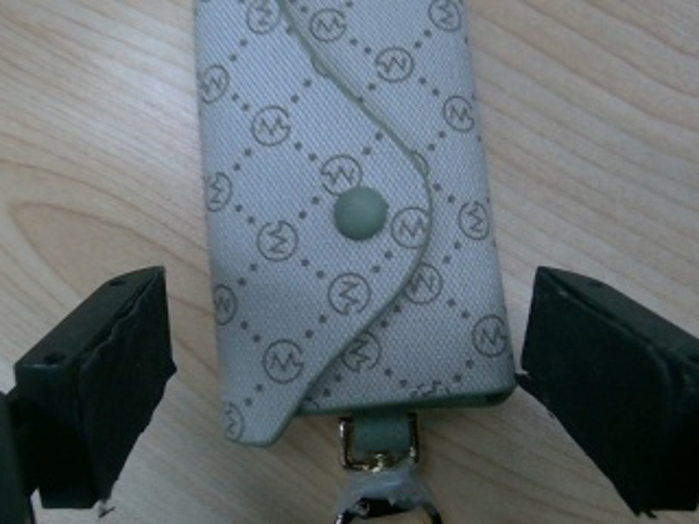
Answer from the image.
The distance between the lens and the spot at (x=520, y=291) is 12.1 centimeters.
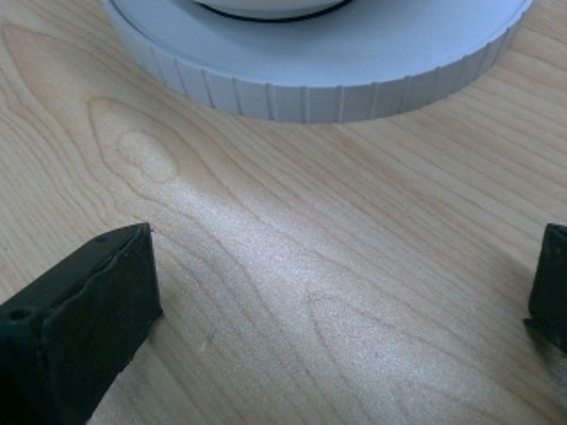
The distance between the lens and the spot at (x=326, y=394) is 8.6 centimeters.
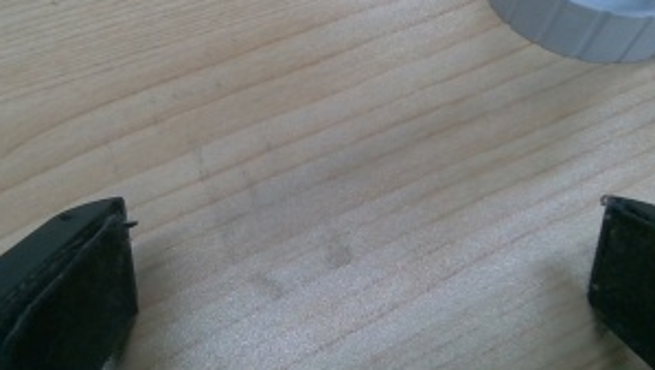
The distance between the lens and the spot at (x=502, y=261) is 10.0 centimeters.
